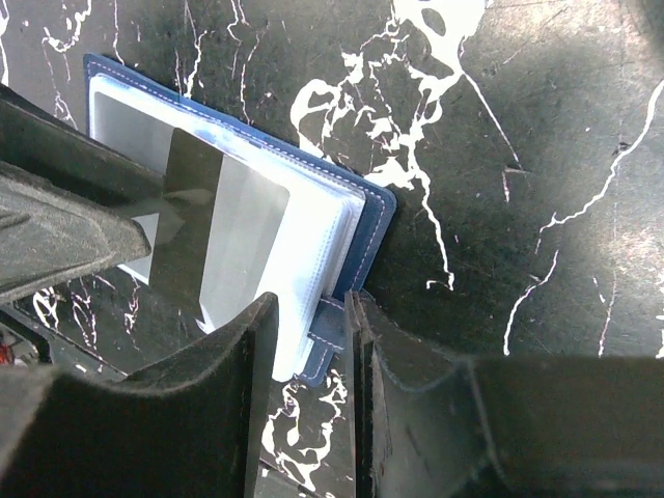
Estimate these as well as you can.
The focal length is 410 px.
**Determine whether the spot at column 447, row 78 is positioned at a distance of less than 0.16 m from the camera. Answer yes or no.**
Yes.

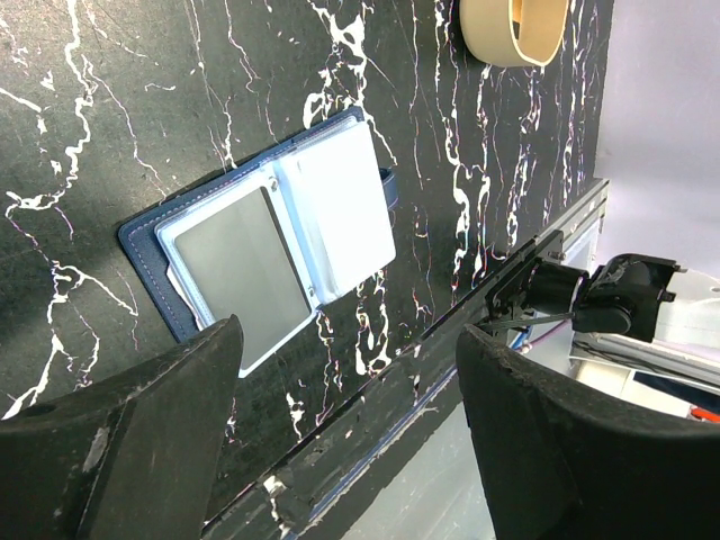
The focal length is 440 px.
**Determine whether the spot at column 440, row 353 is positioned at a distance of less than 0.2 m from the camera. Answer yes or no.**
No.

